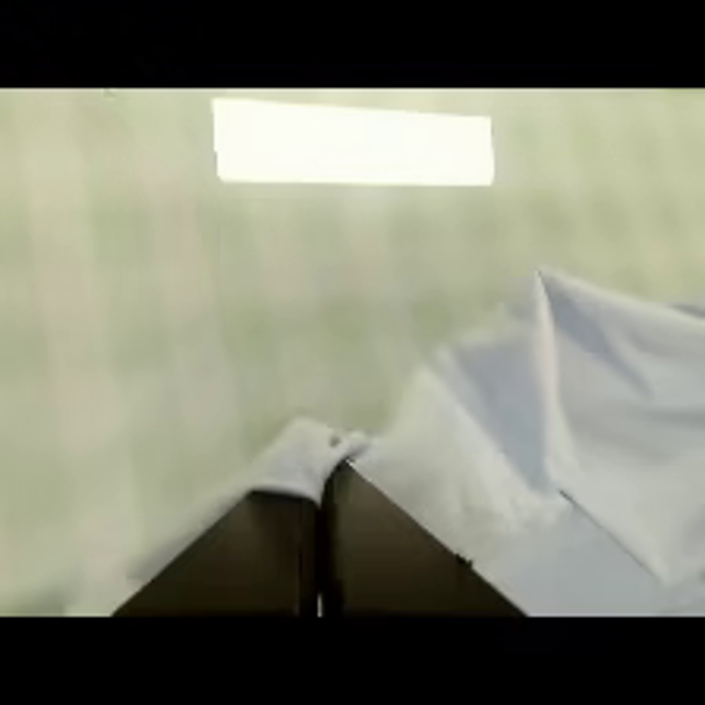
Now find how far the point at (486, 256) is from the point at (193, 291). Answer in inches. approximately 10.2 in
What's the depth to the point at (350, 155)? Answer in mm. approximately 613 mm
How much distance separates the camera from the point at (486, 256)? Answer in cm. approximately 64.3 cm
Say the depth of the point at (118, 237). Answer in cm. approximately 51.7 cm
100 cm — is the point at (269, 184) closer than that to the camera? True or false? true
